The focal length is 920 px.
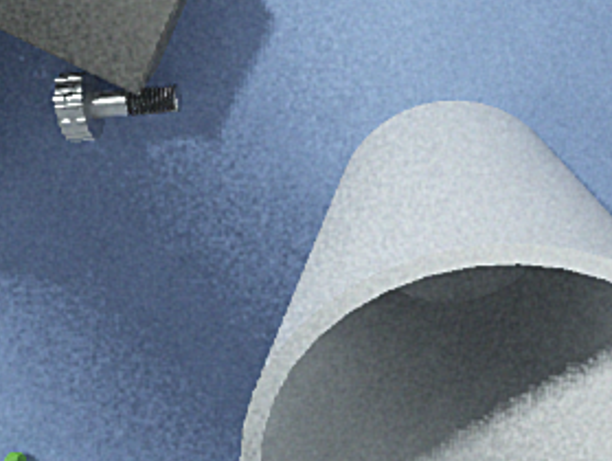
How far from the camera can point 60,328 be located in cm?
23.1

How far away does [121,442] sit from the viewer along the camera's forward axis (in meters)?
0.247

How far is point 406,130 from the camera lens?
183 millimetres

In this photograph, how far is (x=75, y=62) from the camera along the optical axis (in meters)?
0.181

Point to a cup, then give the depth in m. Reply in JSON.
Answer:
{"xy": [490, 378], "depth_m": 0.193}

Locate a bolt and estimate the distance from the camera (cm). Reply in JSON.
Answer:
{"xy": [97, 104], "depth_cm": 19.3}
